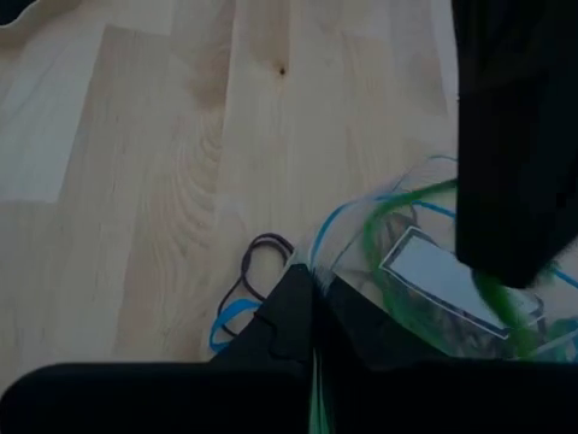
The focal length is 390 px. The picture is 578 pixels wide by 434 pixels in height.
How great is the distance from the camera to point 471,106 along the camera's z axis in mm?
81

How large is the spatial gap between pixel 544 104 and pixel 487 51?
2.0cm

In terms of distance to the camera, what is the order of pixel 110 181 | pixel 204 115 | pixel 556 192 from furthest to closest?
1. pixel 204 115
2. pixel 110 181
3. pixel 556 192

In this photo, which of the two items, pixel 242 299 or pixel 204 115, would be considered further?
pixel 204 115

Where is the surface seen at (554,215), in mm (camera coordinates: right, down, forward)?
(47, 0, 71)

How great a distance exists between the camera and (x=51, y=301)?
0.617ft

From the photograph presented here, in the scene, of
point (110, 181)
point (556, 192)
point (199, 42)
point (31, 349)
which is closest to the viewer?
point (556, 192)

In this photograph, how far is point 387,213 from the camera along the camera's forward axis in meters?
0.26

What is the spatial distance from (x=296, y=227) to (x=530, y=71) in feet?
0.59

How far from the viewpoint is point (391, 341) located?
0.213 feet

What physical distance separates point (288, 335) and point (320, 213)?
0.18 m

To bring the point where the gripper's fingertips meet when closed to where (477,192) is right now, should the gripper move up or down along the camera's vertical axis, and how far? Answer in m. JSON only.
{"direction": "up", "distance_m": 0.024}

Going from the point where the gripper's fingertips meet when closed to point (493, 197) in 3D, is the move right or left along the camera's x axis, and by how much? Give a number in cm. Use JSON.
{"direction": "right", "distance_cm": 3.2}

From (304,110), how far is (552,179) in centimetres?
22.0

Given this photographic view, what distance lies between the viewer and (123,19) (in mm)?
264

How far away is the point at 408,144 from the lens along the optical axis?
0.948 feet

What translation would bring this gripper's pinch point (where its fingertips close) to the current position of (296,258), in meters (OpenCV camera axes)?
(-0.001, 0.005, 0.123)

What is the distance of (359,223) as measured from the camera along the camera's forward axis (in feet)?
0.82

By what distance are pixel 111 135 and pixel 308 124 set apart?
0.13 meters

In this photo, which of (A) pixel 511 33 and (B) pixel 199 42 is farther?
(B) pixel 199 42

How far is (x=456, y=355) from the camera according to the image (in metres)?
0.23

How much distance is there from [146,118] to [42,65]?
73 mm

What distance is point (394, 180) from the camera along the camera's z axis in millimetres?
272

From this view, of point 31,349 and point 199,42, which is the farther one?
point 199,42

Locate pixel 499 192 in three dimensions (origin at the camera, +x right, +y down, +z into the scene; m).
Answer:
(0.038, -0.004, 0.072)

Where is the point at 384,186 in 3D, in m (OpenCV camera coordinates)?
(0.064, -0.021, 0.268)

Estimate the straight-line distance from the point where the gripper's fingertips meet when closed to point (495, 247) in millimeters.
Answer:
51
